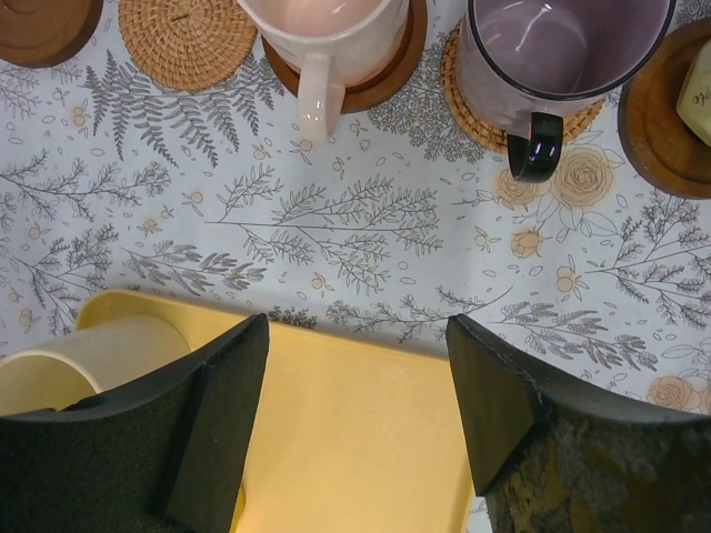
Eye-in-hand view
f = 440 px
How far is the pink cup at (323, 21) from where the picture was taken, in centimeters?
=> It's 27.7 cm away.
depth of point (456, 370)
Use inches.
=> That's 5.5 in.
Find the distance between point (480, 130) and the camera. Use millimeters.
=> Maybe 283 mm.
